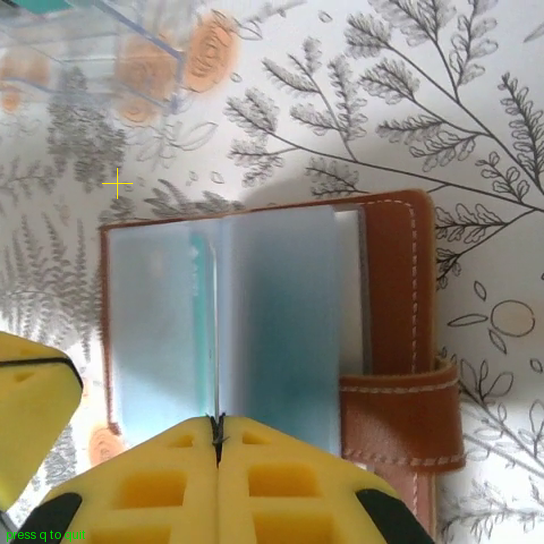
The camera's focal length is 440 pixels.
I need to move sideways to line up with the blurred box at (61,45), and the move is 3.3 inches to the left.
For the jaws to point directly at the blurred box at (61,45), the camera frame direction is up.
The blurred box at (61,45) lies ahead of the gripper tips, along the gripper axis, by 8.2 inches.
